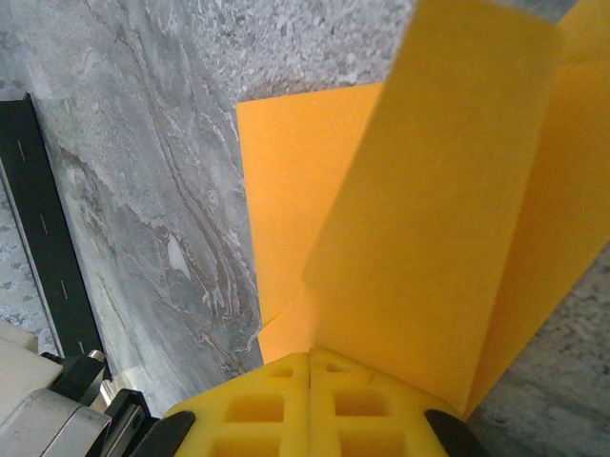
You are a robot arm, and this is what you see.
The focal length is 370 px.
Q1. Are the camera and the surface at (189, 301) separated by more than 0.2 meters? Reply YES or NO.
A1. NO

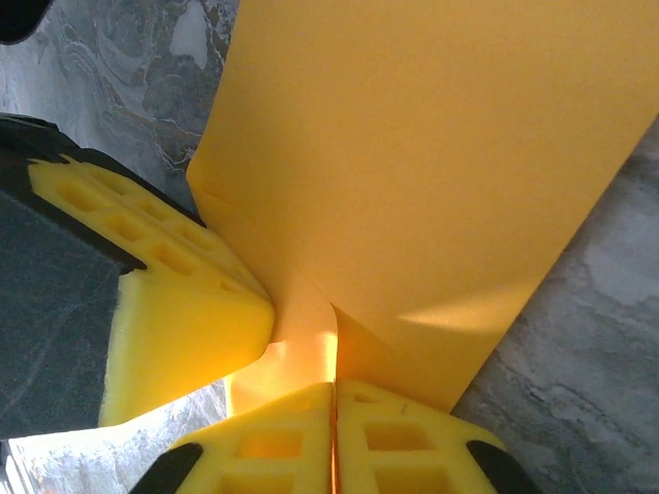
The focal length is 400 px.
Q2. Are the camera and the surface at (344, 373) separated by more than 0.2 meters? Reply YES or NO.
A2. NO

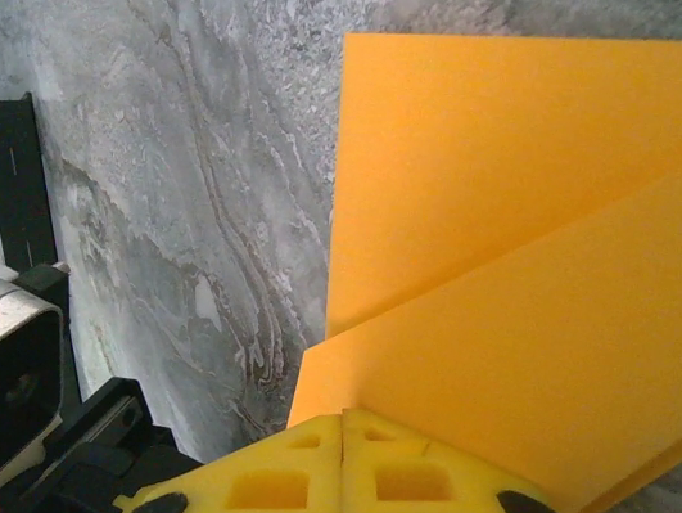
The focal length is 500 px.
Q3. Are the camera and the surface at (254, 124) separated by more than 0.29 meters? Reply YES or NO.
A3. NO

